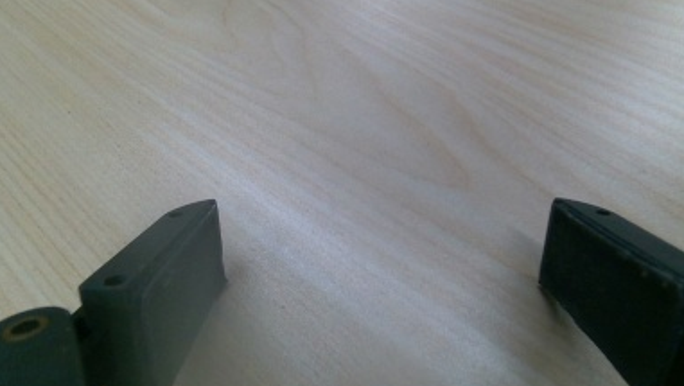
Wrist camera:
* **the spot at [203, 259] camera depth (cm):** 8.0
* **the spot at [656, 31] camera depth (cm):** 14.1
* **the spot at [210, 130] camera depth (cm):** 12.6
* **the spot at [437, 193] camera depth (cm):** 11.3
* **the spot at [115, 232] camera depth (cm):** 11.0
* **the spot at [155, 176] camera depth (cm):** 11.8
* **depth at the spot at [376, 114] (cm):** 12.7
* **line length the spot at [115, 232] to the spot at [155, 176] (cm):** 1.9
